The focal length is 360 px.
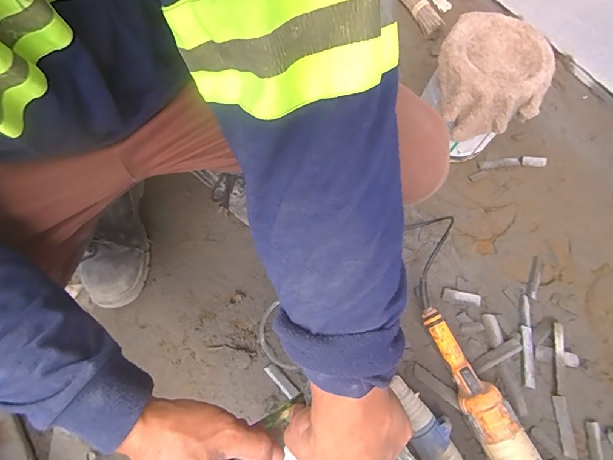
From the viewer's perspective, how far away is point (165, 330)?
612 millimetres

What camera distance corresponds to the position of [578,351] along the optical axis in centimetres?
65.2

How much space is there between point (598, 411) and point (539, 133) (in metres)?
0.541

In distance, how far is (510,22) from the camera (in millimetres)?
620

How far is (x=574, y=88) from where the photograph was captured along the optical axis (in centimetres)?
85.4

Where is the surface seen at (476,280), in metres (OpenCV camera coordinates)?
(0.310, 0.093, 0.662)

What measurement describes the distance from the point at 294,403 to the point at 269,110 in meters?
0.329

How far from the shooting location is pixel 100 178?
35.3cm

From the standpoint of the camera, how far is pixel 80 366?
272mm

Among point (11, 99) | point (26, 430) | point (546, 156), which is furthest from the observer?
point (546, 156)

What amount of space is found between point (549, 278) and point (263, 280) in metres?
0.540

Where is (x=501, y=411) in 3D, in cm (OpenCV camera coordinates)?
(27.8, 26.1, 52.2)

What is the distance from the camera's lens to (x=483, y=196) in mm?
724

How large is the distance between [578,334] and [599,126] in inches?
18.58

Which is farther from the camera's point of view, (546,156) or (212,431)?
(546,156)

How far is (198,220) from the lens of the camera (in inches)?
26.88

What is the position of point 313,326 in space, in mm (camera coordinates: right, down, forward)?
(4, 56, 208)

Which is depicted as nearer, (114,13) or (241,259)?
(114,13)

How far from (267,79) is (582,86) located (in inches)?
39.61

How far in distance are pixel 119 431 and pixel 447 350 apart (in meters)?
0.469

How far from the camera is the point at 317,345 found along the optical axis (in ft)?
0.666

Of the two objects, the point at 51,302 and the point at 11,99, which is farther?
the point at 51,302

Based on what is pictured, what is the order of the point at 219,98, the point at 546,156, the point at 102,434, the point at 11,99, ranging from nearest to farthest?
1. the point at 219,98
2. the point at 11,99
3. the point at 102,434
4. the point at 546,156
